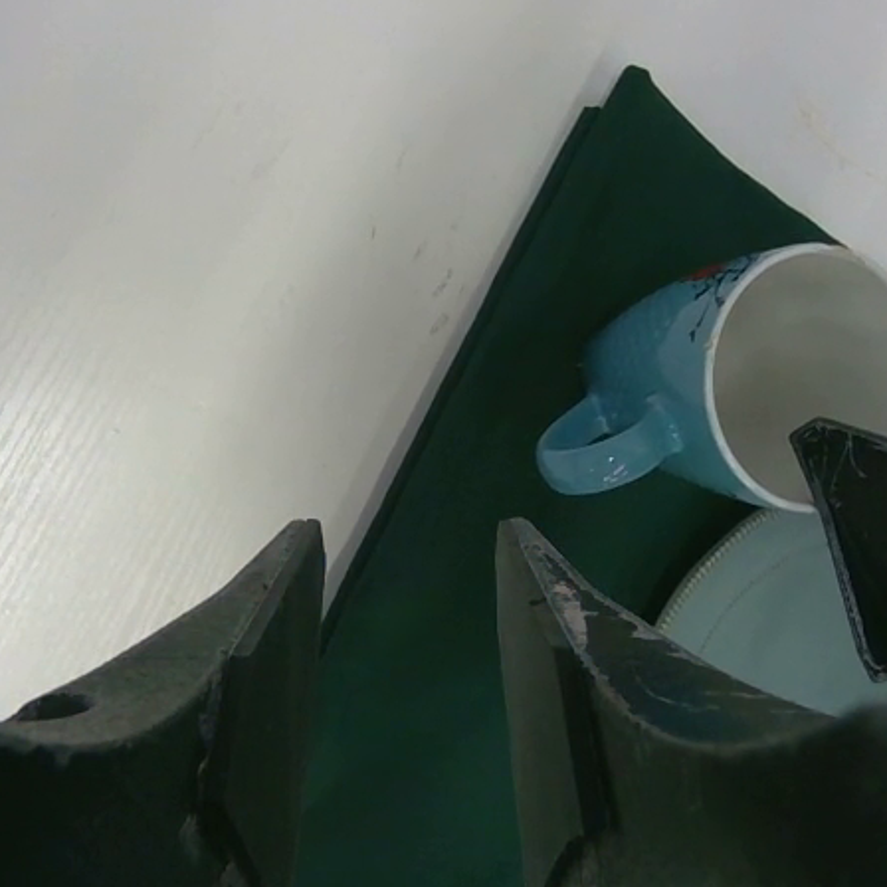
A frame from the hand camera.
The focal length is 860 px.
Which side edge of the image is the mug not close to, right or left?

Left.

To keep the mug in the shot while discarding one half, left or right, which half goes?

Left.

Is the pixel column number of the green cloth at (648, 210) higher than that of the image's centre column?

Yes.

